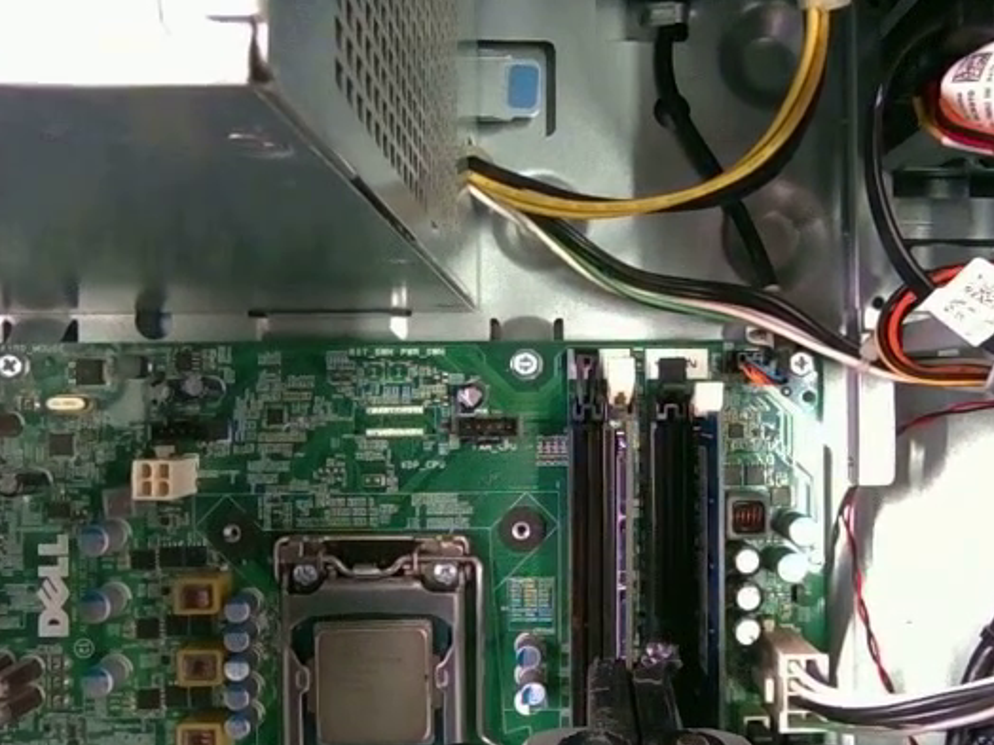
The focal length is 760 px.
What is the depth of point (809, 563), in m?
0.196
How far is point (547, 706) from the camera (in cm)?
19.7
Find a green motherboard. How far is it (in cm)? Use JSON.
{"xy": [454, 503], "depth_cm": 19.7}
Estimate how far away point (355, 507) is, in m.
0.196
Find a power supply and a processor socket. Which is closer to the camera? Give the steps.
Power supply: pixel (207, 143), depth ≈ 6.8 cm
Processor socket: pixel (372, 677), depth ≈ 19.0 cm
Compare the depths: 6.8 < 19.0
Answer: power supply
